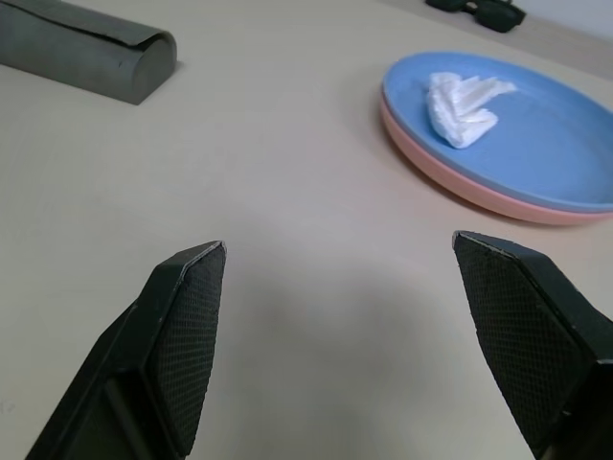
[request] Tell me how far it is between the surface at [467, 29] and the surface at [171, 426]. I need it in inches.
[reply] 23.9 inches
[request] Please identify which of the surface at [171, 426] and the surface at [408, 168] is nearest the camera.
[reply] the surface at [171, 426]
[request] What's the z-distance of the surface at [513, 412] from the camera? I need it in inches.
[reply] 2.9 inches
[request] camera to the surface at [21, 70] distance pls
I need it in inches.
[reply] 10.5 inches
